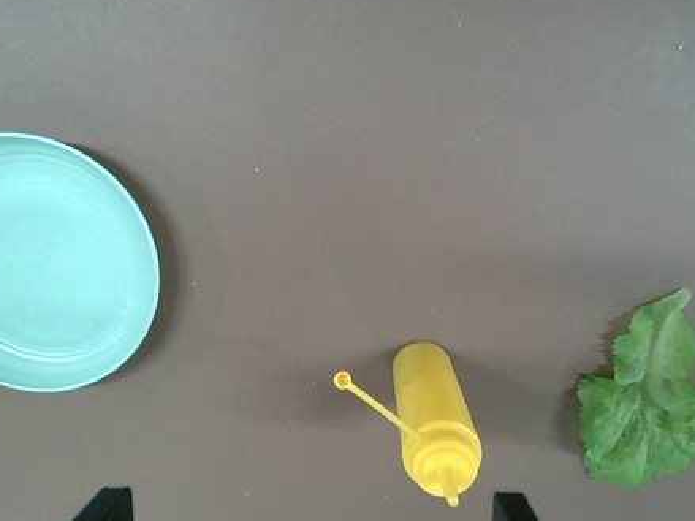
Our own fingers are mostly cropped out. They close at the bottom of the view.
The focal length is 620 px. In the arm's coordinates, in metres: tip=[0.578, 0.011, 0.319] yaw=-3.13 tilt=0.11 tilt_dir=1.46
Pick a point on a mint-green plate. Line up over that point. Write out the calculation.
Mint-green plate: at (26, 255)
Spot straight below the gripper: (346, 266)
Gap right in the picture ≈ -0.249 m
Gap up in the picture ≈ 0.011 m
Picture right, in the arm's axes = (cos(yaw), sin(yaw)) = (cos(-3.13), sin(-3.13)) = (-1.000, -0.012)
Picture up, in the arm's axes = (-sin(yaw), cos(yaw)) = (0.012, -1.000)
Move = gap right · picture right + gap up · picture up = -0.249 · (-1.000, -0.012) + 0.011 · (0.012, -1.000) = (0.249, -0.008) m
Goal = tip + move = (0.578, 0.011) + (0.249, -0.008) = (0.827, 0.003) m
Distance to move = √(0.249² + (-0.008)²) = 0.249 m
Lined up already (within 0.02 m)? 0.249 ≥ 0.02, so no
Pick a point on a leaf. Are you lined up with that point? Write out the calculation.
Leaf: at (648, 422)
Spot straight below the gripper: (346, 266)
Gap right in the picture ≈ 0.246 m
Gap up in the picture ≈ -0.130 m
Picture right, in the arm's axes = (cos(yaw), sin(yaw)) = (cos(-3.13), sin(-3.13)) = (-1.000, -0.012)
Picture up, in the arm's axes = (-sin(yaw), cos(yaw)) = (0.012, -1.000)
Move = gap right · picture right + gap up · picture up = 0.246 · (-1.000, -0.012) + (-0.130) · (0.012, -1.000) = (-0.248, 0.127) m
Goal = tip + move = (0.578, 0.011) + (-0.248, 0.127) = (0.330, 0.138) m
Distance to move = √((-0.248)² + 0.127²) = 0.279 m
Lined up (within 0.02 m)? 0.279 ≥ 0.02, so no
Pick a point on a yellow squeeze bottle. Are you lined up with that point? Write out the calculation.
Yellow squeeze bottle: at (440, 445)
Spot straight below the gripper: (346, 266)
Gap right in the picture ≈ 0.057 m
Gap up in the picture ≈ -0.076 m
Picture right, in the arm's axes = (cos(yaw), sin(yaw)) = (cos(-3.13), sin(-3.13)) = (-1.000, -0.012)
Picture up, in the arm's axes = (-sin(yaw), cos(yaw)) = (0.012, -1.000)
Move = gap right · picture right + gap up · picture up = 0.057 · (-1.000, -0.012) + (-0.076) · (0.012, -1.000) = (-0.058, 0.075) m
Goal = tip + move = (0.578, 0.011) + (-0.058, 0.075) = (0.520, 0.086) m
Distance to move = √((-0.058)² + 0.075²) = 0.095 m
Lined up (within 0.02 m)? 0.095 ≥ 0.02, so no
